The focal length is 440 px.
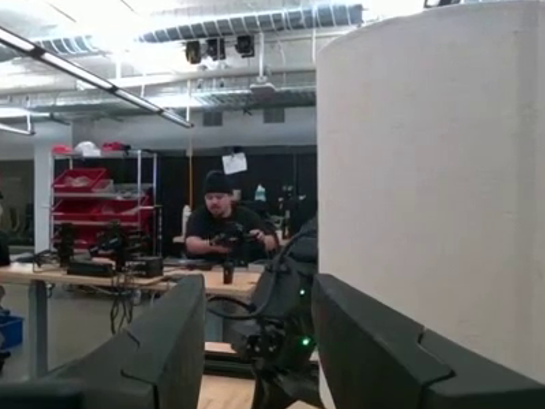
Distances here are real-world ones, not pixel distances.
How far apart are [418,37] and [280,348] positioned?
412 millimetres

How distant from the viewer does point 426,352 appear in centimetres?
6.9

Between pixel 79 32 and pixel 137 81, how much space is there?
3.104 feet

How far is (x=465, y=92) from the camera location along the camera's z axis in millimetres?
248

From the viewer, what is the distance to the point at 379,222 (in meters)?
0.28

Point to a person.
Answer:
(221, 223)

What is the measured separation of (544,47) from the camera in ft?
0.79

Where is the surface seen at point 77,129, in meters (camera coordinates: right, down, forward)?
(-2.400, -0.927, 5.223)

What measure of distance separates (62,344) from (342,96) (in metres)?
3.56

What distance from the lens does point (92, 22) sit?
146.98 inches

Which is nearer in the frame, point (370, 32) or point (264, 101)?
point (370, 32)

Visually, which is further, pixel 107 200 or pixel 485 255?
pixel 107 200

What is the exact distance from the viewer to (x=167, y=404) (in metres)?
0.06

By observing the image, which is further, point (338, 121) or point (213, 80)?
point (213, 80)

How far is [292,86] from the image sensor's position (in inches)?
196.52

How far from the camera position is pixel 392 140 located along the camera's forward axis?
0.27 meters

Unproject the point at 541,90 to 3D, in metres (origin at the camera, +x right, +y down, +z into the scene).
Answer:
(0.136, -0.058, 0.243)

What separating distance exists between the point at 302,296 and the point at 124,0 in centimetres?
370.8
